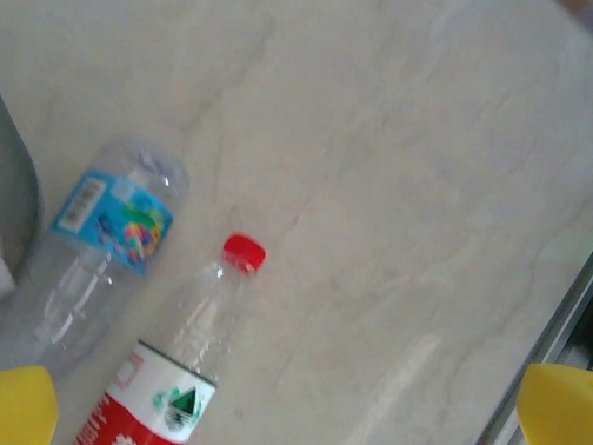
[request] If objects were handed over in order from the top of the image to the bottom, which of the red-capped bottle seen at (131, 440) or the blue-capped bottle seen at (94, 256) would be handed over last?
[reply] the red-capped bottle
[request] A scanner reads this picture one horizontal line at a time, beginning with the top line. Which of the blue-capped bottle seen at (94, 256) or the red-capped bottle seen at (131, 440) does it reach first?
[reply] the blue-capped bottle
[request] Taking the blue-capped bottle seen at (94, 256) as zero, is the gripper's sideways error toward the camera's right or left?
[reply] right
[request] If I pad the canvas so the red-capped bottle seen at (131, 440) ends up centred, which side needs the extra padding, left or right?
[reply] left
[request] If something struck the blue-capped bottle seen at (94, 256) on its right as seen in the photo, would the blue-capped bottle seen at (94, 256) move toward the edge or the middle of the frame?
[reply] the edge
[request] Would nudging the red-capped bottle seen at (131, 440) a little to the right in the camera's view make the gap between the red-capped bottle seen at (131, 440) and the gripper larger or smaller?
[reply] smaller
